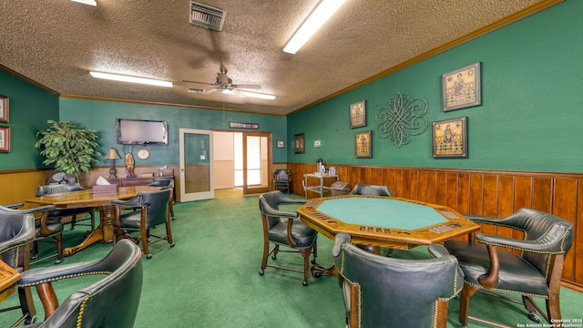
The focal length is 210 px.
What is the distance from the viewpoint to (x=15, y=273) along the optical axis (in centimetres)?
90

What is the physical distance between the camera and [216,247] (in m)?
2.95

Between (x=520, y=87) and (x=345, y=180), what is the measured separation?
3.07 meters

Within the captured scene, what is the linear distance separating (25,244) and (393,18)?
3.91 metres

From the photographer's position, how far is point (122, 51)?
3.00 metres

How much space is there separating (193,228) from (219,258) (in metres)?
1.42

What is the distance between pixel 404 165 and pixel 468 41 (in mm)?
1862

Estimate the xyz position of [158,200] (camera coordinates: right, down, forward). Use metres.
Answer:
(-1.79, 0.50, 2.77)

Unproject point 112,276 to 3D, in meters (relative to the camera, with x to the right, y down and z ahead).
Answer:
(-0.62, 0.39, 0.71)

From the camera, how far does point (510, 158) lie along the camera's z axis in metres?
2.36

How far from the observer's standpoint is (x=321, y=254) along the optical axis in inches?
107

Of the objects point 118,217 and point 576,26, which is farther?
point 118,217

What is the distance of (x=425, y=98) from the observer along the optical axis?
3166 millimetres

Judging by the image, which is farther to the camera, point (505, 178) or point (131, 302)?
point (505, 178)

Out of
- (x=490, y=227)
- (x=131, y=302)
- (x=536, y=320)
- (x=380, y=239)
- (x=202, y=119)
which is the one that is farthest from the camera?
(x=202, y=119)

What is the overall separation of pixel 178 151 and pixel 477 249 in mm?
6786

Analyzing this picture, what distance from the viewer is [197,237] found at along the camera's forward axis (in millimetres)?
3316

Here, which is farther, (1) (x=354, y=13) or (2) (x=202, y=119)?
(2) (x=202, y=119)

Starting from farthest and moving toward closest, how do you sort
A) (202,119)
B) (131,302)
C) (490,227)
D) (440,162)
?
1. (202,119)
2. (440,162)
3. (490,227)
4. (131,302)

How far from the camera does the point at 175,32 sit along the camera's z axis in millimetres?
2537

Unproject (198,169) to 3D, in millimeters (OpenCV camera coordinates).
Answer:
(-2867, 182, 6312)

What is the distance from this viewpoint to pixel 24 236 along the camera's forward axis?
140 cm

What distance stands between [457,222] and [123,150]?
713 cm
